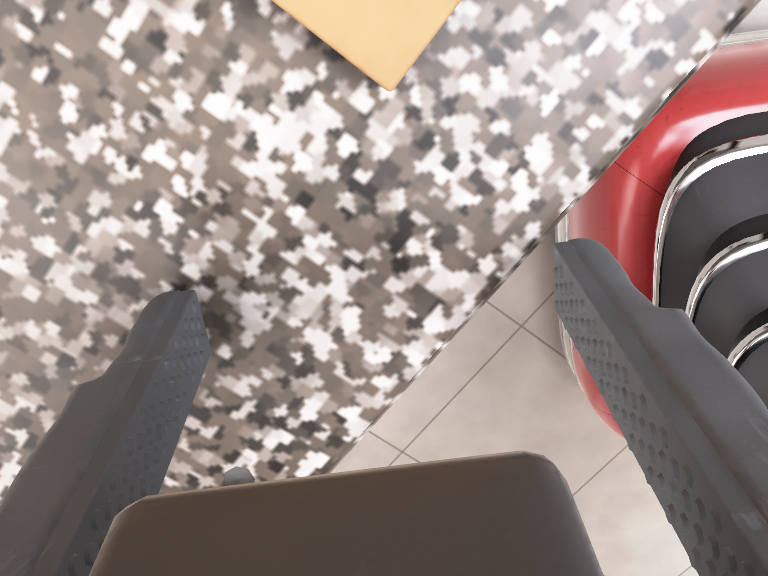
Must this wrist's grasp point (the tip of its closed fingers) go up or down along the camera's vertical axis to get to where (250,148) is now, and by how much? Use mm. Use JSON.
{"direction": "up", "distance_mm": 32}

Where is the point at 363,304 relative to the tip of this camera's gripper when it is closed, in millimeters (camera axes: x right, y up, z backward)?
(-3, -1, -1)

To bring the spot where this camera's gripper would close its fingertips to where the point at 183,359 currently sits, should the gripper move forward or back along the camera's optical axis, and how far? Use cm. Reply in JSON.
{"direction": "back", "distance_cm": 2.0}

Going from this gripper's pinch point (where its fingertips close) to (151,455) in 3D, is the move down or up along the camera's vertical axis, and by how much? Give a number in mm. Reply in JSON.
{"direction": "down", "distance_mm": 26}

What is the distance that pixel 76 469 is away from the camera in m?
0.108

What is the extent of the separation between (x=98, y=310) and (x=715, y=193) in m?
0.718

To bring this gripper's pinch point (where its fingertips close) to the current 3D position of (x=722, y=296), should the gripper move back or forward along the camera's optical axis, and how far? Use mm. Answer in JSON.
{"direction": "forward", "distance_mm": 551}

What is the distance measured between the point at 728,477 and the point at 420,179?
0.291ft

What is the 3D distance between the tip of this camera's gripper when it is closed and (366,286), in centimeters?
0.4

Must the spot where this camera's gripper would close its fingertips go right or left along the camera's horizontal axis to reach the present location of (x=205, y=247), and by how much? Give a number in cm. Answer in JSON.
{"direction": "left", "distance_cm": 3.8}

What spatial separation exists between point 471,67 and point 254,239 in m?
0.059

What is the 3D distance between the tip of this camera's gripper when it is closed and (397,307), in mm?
5

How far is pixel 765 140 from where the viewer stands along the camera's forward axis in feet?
2.448

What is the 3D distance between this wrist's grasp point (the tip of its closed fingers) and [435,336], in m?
0.017

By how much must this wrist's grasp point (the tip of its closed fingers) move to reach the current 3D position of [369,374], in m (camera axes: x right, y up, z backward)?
(-0.002, -0.019, -0.009)

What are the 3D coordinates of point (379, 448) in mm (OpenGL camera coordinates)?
(-8, -271, -1232)

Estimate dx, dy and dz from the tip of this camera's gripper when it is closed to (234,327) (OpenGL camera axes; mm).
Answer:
(-34, -7, -2)

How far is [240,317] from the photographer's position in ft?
0.557

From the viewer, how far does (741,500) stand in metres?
0.086

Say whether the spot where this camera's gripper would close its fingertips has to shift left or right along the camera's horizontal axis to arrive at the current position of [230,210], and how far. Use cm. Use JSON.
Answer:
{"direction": "left", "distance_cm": 3.2}
